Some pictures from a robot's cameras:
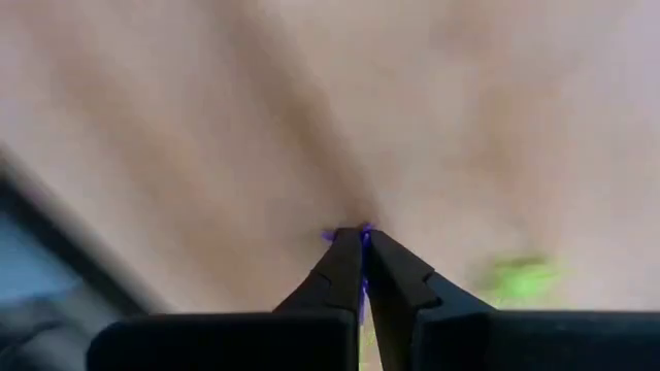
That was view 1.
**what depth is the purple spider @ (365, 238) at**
Around 0.098 m.

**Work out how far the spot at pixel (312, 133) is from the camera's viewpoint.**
0.093 m.

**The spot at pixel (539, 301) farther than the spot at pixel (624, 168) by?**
Just about 0.025 m.

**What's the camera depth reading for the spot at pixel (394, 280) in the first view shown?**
It's 0.071 m away.

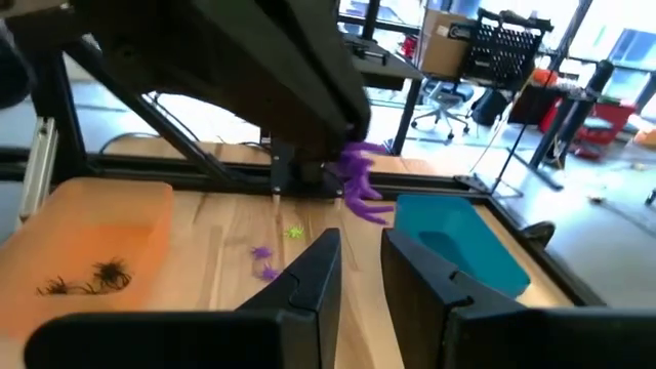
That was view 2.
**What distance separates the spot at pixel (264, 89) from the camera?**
Approximately 0.072 m.

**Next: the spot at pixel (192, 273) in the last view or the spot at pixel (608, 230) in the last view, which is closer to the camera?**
That's the spot at pixel (192, 273) in the last view.

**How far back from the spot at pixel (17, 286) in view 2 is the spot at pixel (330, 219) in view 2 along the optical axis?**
Looks like 0.222 m.

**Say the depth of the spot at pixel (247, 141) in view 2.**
0.722 m from the camera.

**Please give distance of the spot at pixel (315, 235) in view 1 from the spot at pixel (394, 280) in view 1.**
Roughly 0.044 m.

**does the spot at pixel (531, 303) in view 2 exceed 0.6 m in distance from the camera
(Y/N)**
N

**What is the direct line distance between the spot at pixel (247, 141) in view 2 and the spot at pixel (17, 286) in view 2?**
Looks like 0.458 m.

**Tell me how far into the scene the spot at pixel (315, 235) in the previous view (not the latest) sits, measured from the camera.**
0.110 m.

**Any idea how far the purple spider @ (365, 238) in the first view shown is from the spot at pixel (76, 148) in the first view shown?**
~0.089 m

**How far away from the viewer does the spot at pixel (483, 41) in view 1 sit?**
0.082 m, roughly.

